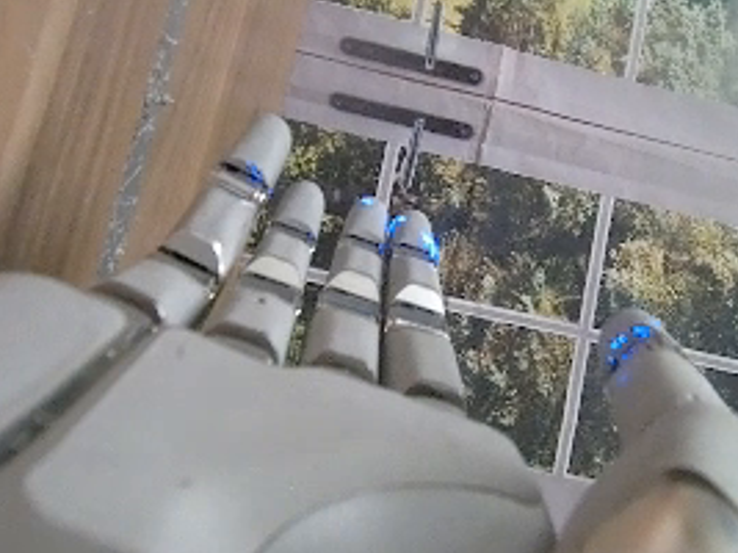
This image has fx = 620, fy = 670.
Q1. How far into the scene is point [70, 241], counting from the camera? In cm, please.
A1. 23.8 centimeters

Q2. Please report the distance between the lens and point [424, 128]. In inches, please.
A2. 21.0 inches

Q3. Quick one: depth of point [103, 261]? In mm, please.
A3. 271 millimeters

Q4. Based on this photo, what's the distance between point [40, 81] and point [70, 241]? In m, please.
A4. 0.062 meters

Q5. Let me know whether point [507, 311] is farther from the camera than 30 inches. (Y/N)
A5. N

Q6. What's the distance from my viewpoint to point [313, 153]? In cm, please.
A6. 53.5 centimeters

